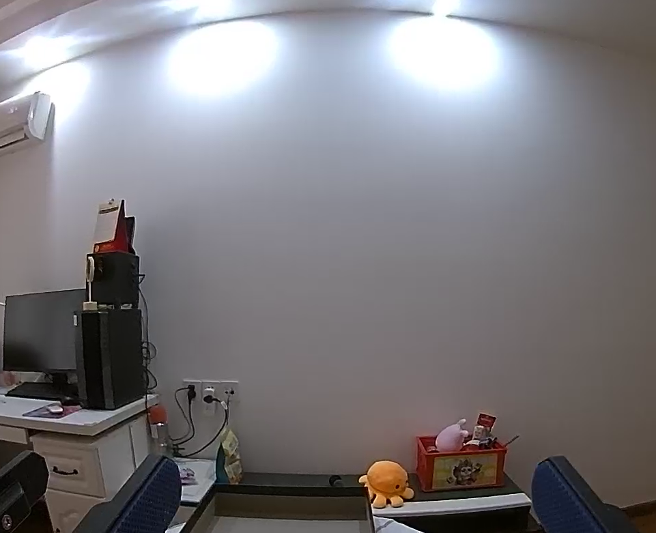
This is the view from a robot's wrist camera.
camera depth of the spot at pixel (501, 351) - 162.5 cm.
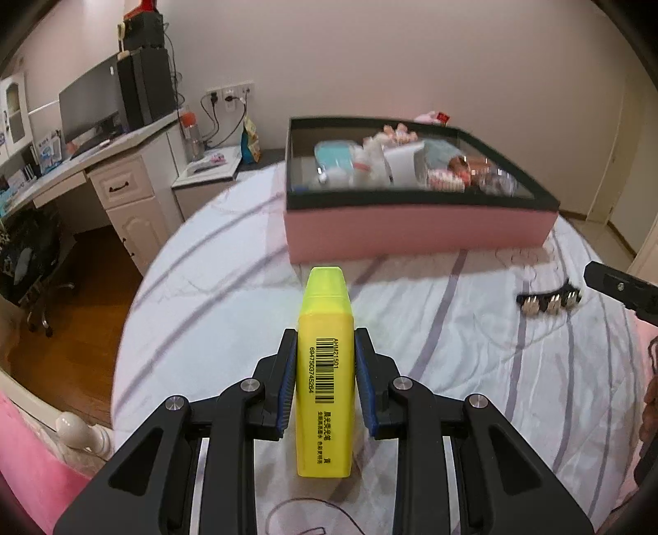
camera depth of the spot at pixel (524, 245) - 20.4 cm.
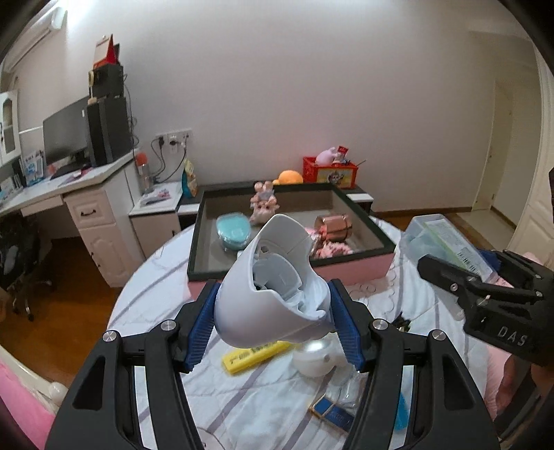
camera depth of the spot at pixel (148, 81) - 92.5 cm.
